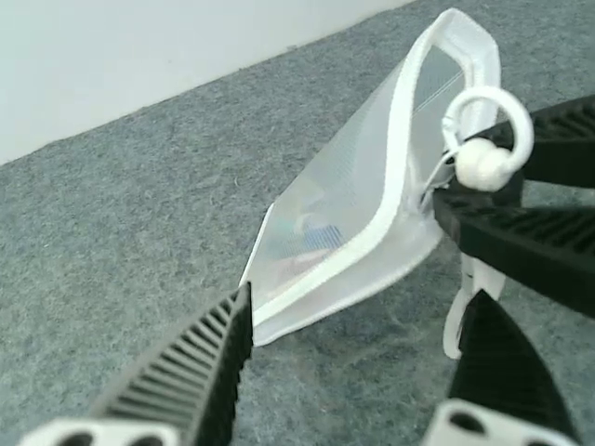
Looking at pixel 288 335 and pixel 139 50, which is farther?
pixel 139 50

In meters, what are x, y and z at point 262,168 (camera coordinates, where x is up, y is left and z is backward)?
(0.054, 0.033, -0.413)

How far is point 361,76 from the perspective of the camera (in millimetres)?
472

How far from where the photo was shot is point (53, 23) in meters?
0.413

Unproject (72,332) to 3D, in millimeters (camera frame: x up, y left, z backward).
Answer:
(-88, 181, -342)

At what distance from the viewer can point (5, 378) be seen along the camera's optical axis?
0.328 metres

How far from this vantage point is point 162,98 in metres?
0.507

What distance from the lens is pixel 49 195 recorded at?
0.433 m

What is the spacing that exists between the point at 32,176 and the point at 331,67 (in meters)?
0.352

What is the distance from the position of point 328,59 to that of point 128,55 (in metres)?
0.225

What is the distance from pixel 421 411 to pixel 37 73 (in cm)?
47.5

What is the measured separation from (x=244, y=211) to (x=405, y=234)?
0.248 meters

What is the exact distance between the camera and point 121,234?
1.282 ft

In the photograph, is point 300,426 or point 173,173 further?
point 173,173

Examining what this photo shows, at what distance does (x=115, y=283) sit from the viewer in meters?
0.362

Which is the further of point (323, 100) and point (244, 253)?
point (323, 100)

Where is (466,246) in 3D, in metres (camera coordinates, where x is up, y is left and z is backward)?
(-0.007, -0.050, -0.124)

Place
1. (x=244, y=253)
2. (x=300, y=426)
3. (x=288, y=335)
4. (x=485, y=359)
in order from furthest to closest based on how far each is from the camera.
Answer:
(x=244, y=253) > (x=288, y=335) > (x=300, y=426) > (x=485, y=359)

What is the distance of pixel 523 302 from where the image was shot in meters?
0.298

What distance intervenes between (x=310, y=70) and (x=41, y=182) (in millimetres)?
320

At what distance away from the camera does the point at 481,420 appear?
0.072m

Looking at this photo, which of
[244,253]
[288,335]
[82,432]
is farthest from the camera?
[244,253]

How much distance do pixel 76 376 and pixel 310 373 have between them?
0.179m
